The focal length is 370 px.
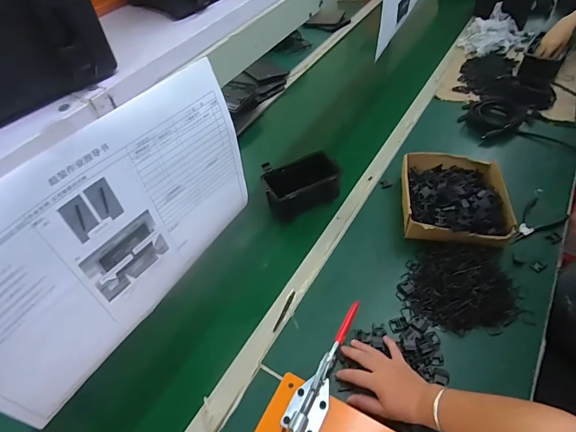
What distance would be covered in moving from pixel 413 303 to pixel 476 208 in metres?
0.231

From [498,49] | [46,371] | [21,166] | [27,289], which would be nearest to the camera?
[21,166]

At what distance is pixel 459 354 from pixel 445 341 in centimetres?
2.7

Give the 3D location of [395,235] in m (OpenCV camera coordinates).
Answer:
(0.227, 0.040, 0.770)

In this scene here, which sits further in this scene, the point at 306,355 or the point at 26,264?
the point at 306,355

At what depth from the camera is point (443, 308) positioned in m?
0.652

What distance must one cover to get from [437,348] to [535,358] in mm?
150

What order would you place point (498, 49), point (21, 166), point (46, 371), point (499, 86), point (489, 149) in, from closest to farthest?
1. point (21, 166)
2. point (46, 371)
3. point (489, 149)
4. point (499, 86)
5. point (498, 49)

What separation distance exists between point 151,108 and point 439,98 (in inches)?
38.60

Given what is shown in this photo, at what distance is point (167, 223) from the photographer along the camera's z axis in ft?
1.173

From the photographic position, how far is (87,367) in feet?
1.103

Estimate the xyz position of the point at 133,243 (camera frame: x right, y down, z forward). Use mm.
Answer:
(-141, 25, 333)

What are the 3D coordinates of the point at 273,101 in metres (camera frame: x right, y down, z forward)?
(-0.046, -0.362, 1.152)

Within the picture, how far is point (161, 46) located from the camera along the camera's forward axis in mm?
310

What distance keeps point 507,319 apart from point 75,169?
69.1cm

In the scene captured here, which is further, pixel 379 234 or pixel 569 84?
pixel 569 84

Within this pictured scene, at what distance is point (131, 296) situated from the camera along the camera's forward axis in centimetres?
35.2

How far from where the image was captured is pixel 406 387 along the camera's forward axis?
53.7cm

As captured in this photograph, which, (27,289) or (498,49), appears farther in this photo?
(498,49)

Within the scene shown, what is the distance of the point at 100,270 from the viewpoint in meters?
0.314

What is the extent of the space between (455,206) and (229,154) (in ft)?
1.720

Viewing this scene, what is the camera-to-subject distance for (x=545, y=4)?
49.59 inches

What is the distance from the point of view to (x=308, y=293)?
0.709m
